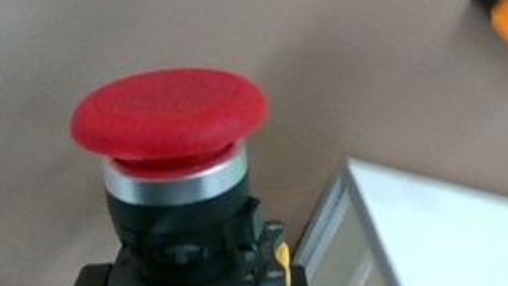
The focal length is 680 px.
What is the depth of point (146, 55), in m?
0.432
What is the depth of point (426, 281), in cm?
38.0
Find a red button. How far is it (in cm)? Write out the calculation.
Pixel: (172, 120)
Opposite edges: (72, 121), (261, 121)
Size in the image = 261 − 72 = 189 px
Physical size ≈ 3.9 cm
Distance from the camera = focal length × physical size ÷ size in the image = 680 × 3.9 ÷ 189 = 14.0 cm
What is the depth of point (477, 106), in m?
0.473
